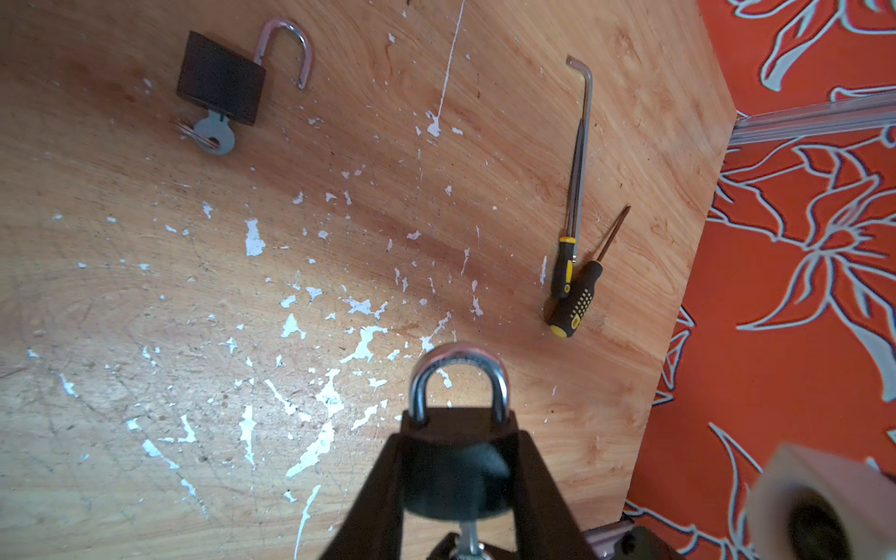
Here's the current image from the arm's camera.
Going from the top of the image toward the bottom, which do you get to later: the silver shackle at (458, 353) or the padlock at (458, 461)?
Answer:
the padlock
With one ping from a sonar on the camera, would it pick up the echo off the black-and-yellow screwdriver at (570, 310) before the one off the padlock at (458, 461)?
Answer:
no
